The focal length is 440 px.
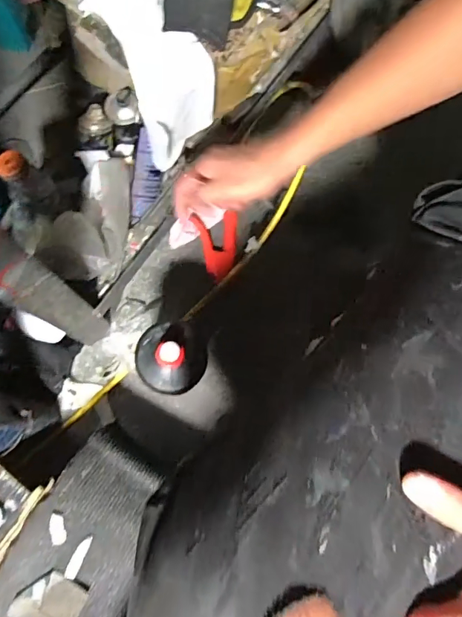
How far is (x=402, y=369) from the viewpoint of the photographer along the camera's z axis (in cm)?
28.2

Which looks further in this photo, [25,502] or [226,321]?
[226,321]

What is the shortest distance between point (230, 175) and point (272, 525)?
339 mm

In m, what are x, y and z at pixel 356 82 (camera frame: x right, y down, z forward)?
(0.113, -0.206, 0.395)

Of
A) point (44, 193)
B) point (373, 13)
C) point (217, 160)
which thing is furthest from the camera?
point (373, 13)

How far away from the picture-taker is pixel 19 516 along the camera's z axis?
0.509 meters

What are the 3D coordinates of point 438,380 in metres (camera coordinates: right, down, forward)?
(0.118, 0.039, 0.279)

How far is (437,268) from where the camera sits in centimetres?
35.8

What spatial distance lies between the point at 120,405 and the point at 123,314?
0.482 feet

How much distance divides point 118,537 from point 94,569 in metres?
0.036

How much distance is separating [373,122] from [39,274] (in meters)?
0.348

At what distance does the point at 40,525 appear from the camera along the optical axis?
498mm

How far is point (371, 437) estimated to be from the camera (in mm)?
250

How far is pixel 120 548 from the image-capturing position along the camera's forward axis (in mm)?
514

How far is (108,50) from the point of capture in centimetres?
44.4

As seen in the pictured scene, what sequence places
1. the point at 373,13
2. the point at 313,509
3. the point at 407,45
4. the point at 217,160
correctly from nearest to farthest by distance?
the point at 313,509, the point at 407,45, the point at 217,160, the point at 373,13

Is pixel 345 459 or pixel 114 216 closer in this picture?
pixel 345 459

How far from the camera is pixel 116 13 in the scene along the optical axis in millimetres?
416

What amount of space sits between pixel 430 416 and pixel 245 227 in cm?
54.6

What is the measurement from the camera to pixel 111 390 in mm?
722

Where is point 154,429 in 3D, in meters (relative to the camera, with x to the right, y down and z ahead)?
(-0.125, 0.187, 0.727)

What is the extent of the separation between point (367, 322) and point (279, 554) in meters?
0.164
